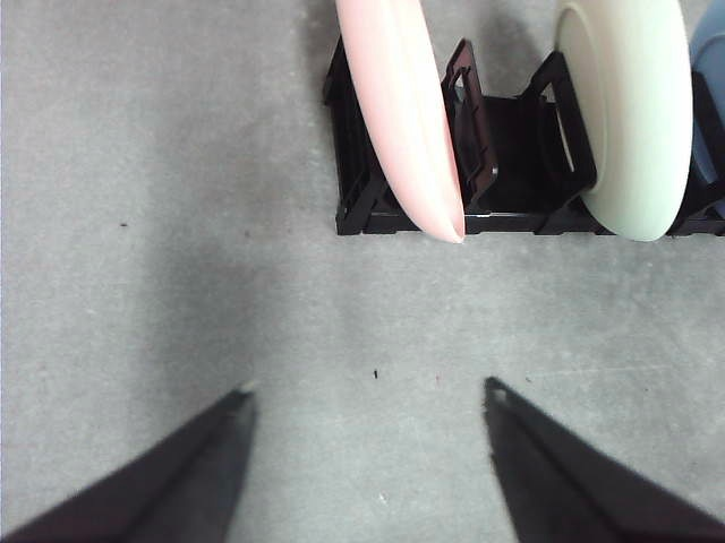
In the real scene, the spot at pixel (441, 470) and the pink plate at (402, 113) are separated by 8.5 in, point to point.
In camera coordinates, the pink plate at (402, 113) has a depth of 8.9 in.
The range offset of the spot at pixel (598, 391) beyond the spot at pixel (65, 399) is 3.6 in.
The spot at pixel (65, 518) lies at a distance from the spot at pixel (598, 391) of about 14.3 in.
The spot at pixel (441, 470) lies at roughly 12.6 in from the camera.
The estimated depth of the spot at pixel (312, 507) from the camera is 11.5 in.
